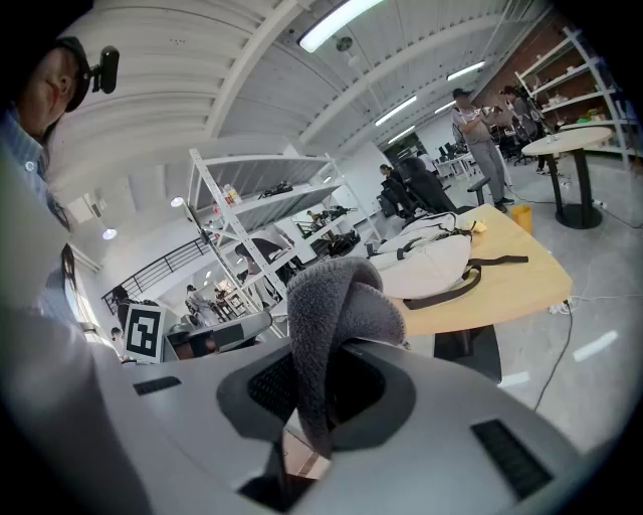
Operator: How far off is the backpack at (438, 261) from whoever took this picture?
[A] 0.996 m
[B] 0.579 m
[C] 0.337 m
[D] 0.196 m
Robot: C
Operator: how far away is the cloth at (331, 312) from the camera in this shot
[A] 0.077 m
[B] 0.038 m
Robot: A
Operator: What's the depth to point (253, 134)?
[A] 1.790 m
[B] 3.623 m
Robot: A
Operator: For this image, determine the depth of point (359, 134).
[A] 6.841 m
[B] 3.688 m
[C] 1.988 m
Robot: B
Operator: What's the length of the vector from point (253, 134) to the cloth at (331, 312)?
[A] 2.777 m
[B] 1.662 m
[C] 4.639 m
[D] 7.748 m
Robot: A
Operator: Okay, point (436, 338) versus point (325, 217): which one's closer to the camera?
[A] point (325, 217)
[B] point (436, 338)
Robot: B
